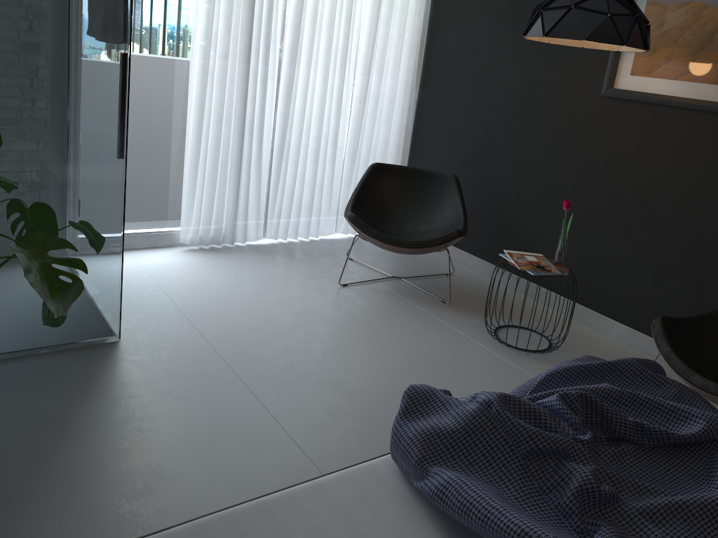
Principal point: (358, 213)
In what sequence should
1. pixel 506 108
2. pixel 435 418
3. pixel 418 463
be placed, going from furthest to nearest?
pixel 506 108 → pixel 435 418 → pixel 418 463

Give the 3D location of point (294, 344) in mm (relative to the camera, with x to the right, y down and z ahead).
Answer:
(-313, 631, 2990)

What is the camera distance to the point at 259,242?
4.43 m

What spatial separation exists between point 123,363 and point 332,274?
5.32ft

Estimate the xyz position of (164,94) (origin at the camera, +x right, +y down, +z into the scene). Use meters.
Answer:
(-1.21, -0.74, 3.87)

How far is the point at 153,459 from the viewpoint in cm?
206

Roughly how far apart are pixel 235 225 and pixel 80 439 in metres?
2.23

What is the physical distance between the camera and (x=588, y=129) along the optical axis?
3646mm

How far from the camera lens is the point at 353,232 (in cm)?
486

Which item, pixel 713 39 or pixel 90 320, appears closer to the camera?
pixel 90 320

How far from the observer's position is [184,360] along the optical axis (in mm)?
2713

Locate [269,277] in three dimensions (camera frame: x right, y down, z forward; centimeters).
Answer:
(-55, 39, 381)

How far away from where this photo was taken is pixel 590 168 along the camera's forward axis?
3646mm

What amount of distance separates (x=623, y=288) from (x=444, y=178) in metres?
1.32

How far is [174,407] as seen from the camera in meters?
2.37

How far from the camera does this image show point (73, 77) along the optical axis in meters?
2.40

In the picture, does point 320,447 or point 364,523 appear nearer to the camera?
point 364,523

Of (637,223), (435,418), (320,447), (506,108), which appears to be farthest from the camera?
(506,108)

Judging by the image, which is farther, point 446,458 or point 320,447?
point 320,447

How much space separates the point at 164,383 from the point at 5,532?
2.80 ft

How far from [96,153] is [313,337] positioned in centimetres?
133

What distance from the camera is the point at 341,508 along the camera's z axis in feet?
4.39

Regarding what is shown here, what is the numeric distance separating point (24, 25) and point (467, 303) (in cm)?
273
